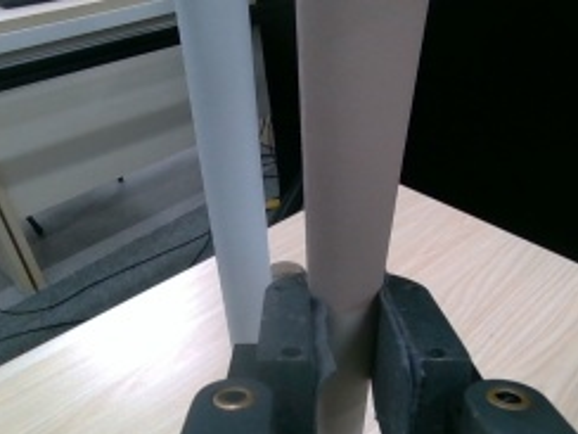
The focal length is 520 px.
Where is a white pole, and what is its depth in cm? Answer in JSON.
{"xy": [223, 167], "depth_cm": 16.3}
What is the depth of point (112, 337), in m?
0.506
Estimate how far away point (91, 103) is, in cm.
150.9
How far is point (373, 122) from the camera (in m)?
0.075
